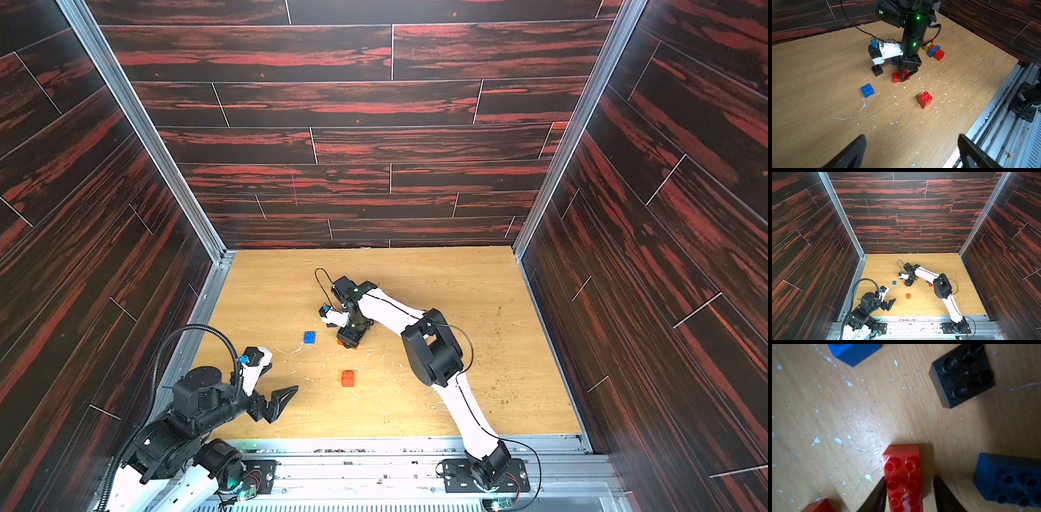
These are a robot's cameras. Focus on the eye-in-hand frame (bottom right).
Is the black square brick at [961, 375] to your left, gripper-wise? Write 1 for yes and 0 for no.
0

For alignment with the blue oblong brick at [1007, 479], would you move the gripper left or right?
right

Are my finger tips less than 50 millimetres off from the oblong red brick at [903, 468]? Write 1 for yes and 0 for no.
1

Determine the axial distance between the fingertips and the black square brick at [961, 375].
about 5 millimetres

